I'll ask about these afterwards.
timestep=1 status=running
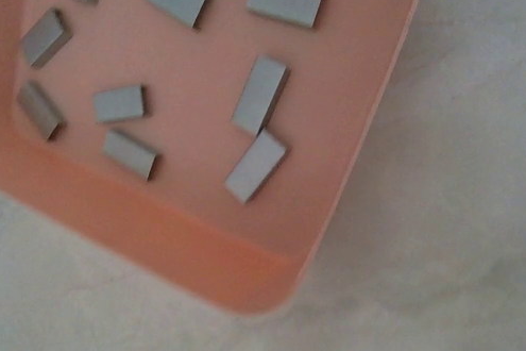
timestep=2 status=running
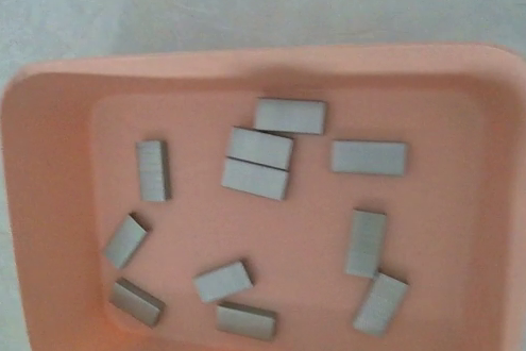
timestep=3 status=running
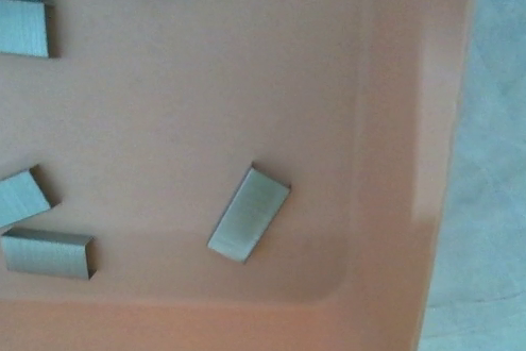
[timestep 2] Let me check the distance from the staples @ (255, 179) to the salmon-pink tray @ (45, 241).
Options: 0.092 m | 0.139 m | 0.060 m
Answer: 0.092 m
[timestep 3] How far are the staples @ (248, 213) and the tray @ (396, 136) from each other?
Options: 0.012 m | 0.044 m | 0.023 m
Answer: 0.044 m
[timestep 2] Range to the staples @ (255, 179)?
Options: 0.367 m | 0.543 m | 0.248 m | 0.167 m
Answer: 0.167 m
